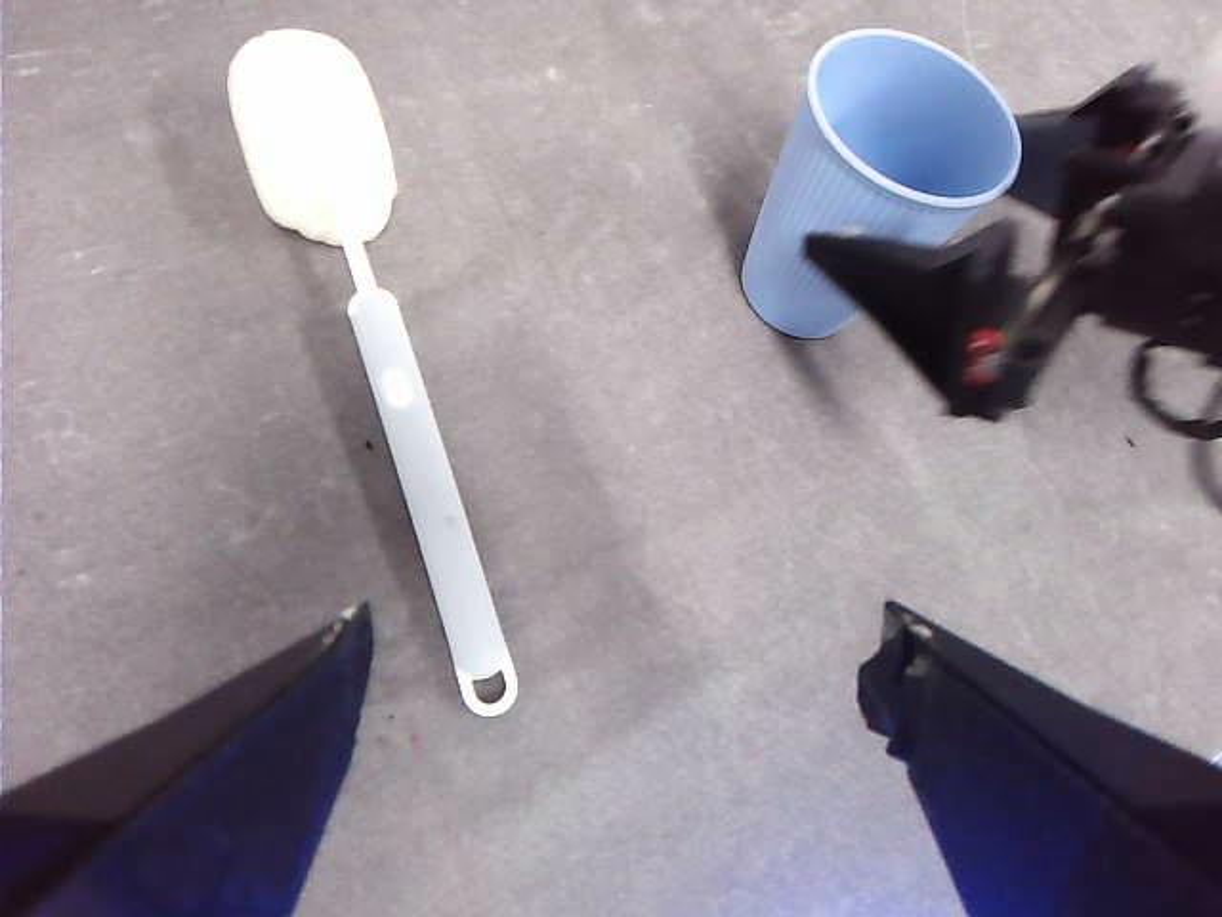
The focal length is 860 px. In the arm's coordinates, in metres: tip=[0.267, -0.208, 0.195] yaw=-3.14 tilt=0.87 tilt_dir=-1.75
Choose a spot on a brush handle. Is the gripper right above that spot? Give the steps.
Brush handle: pixel (417, 449)
Going straight down, the gripper lands at: (513, 795)
Gap right in the image: about -0.044 m
Gap up in the image: about 0.114 m
Image right, in the arm's axes = (cos(yaw), sin(yaw)) = (cos(-3.14), sin(-3.14)) = (-1.000, -0.002)
Image up, in the arm's axes = (-sin(yaw), cos(yaw)) = (0.002, -1.000)
Move = gap right * image right + gap up * image up = -0.044 * (-1.000, -0.002) + 0.114 * (0.002, -1.000) = (0.044, -0.114) m
Goal = tip + move = (0.267, -0.208) + (0.044, -0.114) = (0.311, -0.322) m
Distance to move = sqrt(0.044^2 + (-0.114)^2) = 0.122 m
Lined up (within 0.02 m)? 0.122 >= 0.02, so no
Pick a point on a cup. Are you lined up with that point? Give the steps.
Cup: pixel (902, 144)
Going straight down, the gripper lands at: (513, 795)
Gap right in the image: about 0.137 m
Gap up in the image: about 0.244 m
Image right, in the arm's axes = (cos(yaw), sin(yaw)) = (cos(-3.14), sin(-3.14)) = (-1.000, -0.002)
Image up, in the arm's axes = (-sin(yaw), cos(yaw)) = (0.002, -1.000)
Move = gap right * image right + gap up * image up = 0.137 * (-1.000, -0.002) + 0.244 * (0.002, -1.000) = (-0.137, -0.244) m
Goal = tip + move = (0.267, -0.208) + (-0.137, -0.244) = (0.130, -0.452) m
Distance to move = sqrt((-0.137)^2 + (-0.244)^2) = 0.280 m
Lined up (within 0.02 m)? 0.280 >= 0.02, so no
